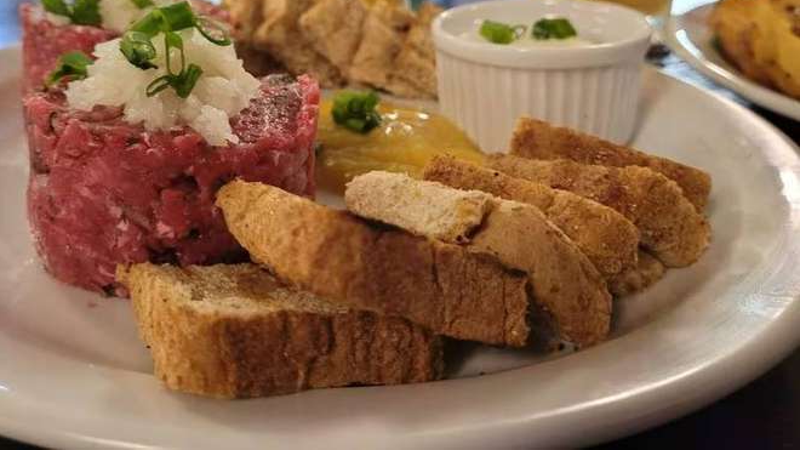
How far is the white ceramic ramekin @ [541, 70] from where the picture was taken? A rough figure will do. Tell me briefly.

17 inches.

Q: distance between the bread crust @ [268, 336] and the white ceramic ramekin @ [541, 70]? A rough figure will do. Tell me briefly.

Just about 7 inches.

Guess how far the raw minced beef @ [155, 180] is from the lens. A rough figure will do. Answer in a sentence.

That's 14 inches.

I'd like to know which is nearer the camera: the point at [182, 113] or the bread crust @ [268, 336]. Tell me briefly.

The bread crust @ [268, 336], I think.

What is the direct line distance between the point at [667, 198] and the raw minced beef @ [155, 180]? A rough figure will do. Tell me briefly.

Approximately 5 inches.

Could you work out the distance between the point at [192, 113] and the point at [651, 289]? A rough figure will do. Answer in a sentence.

My estimate is 5 inches.

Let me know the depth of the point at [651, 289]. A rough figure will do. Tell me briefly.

14 inches.

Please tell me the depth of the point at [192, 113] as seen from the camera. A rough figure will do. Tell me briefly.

Roughly 14 inches.

